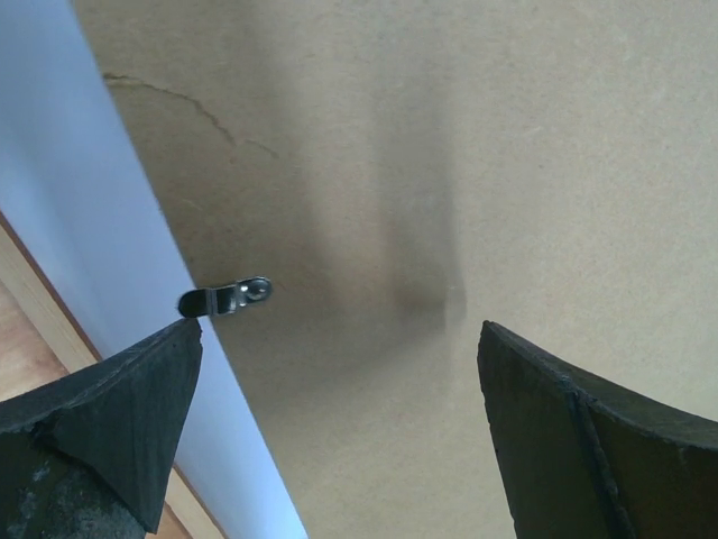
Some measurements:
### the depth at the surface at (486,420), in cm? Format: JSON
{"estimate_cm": 20.6}

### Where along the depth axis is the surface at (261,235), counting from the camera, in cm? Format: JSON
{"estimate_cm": 11.8}

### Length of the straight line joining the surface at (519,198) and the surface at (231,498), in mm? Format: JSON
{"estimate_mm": 273}

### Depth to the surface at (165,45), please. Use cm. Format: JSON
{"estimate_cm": 8.9}

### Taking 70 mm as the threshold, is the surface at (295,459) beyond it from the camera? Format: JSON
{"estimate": true}

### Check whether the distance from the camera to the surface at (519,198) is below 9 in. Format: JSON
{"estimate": true}

